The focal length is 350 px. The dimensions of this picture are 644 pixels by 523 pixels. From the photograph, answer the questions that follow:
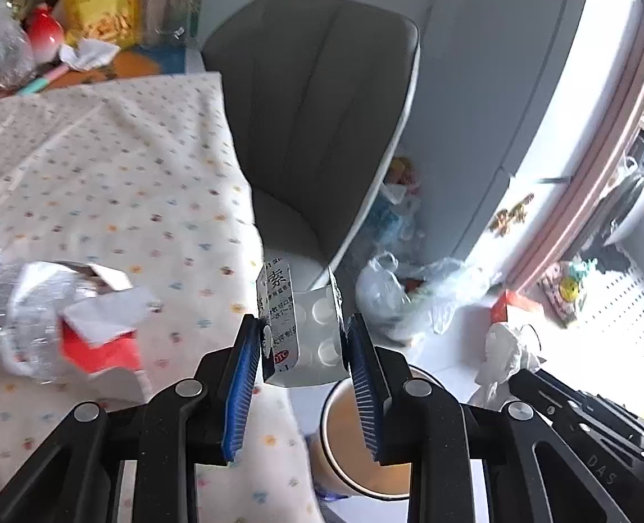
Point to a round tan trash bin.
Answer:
(358, 445)

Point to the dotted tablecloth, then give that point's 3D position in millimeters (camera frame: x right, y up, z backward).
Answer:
[122, 170], at (-193, 86, -286)

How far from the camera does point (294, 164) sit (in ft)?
2.362

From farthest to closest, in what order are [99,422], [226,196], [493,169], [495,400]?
[493,169] > [226,196] > [495,400] > [99,422]

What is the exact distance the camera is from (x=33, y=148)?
28.4 cm

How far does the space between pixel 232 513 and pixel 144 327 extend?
122 millimetres

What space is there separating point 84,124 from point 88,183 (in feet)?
0.465

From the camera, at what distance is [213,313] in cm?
21.2

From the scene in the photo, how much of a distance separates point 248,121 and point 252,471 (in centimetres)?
70.2

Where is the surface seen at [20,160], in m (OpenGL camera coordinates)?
(-0.338, 0.107, -0.265)

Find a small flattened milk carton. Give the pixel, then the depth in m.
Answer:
(296,327), 0.118 m

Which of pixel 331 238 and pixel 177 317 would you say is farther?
pixel 331 238

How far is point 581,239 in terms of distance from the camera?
134.5cm

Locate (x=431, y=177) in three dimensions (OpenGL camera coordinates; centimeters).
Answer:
(37.3, 28.0, -110.6)

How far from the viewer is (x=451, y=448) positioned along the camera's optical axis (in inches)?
2.25

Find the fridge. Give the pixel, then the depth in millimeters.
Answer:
(526, 46), 636 millimeters

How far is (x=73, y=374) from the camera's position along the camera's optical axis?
142 mm

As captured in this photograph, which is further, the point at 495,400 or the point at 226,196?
the point at 226,196

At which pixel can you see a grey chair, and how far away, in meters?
(318, 103), 0.637 meters

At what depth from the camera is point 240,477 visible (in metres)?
0.149

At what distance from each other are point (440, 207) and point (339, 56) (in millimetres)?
657

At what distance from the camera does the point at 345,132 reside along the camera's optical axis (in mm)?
609

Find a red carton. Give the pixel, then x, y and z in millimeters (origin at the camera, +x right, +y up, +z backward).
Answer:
(77, 327), at (-119, -35, -137)
